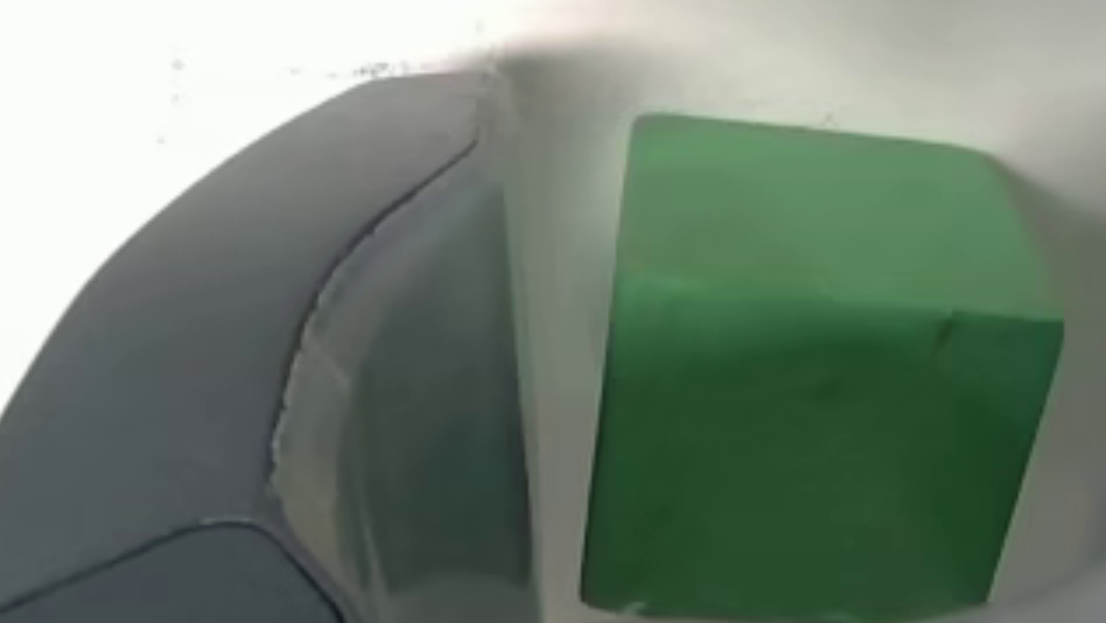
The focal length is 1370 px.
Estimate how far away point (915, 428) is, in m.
0.120
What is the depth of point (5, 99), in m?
0.167
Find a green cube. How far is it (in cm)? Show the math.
Position in the image: (820, 369)
Endpoints: (608, 358), (1043, 405)
Apparent size = √((1043 − 608)² + (405 − 358)²) = 438 px
Real size ≈ 3.8 cm
Depth = focal length × real size ÷ apparent size = 1370 × 3.8 ÷ 438 = 11.9 cm
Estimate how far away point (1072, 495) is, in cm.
17.1
